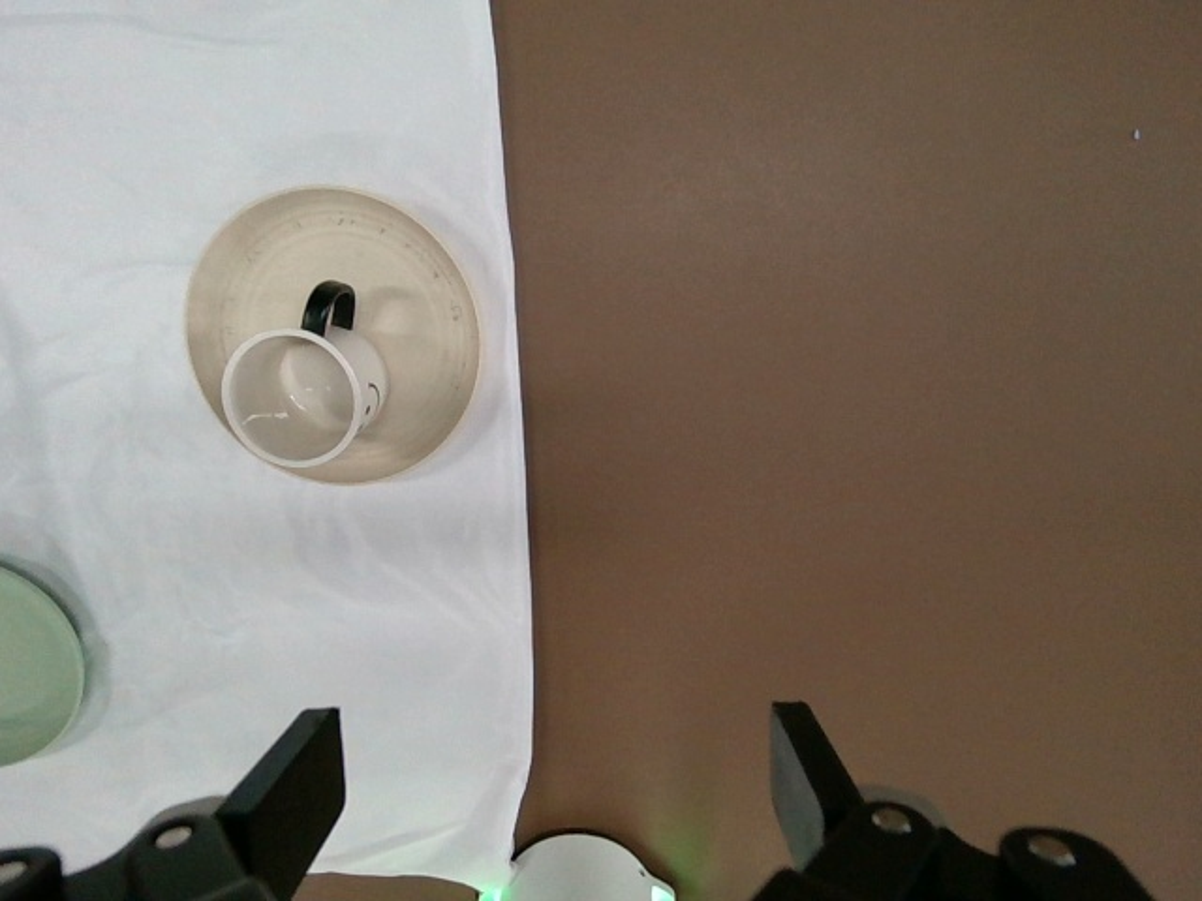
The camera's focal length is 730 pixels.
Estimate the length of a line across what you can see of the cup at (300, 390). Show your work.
Physical span ≈ 11.3 cm
Edge pixels: (238, 439), (366, 341)
Apparent span = √((366 − 238)² + (439 − 341)²) = 161 px
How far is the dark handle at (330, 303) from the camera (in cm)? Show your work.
Physical span ≈ 3.5 cm
Edge pixels: (325, 330), (335, 282)
Apparent span = √((335 − 325)² + (330 − 282)²) = 49 px
Depth = focal length × physical span / apparent span = 730 × 3.5 / 49 = 52.1 cm
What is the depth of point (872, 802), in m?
0.111
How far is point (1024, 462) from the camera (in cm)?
59.7
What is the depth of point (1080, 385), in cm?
58.3
